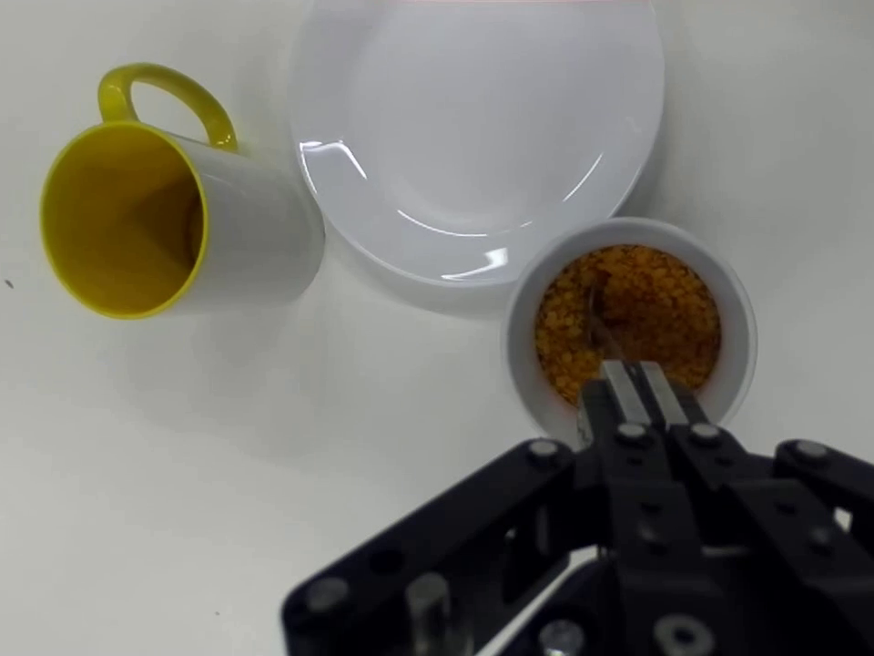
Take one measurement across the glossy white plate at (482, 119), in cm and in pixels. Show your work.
Actual span ≈ 18.5 cm
Edge pixels: (298, 156), (650, 156)
Apparent span = 650 - 298 = 352 px
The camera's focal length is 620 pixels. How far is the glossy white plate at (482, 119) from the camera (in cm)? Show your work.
Depth = focal length × actual span / apparent span = 620 × 18.5 / 352 = 32.6 cm
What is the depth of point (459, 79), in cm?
31.6
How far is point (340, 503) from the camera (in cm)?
35.0
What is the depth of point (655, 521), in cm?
9.1
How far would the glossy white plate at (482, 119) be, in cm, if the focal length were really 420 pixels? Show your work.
Depth = focal length × actual span / apparent span = 420 × 18.5 / 352 = 22.1 cm
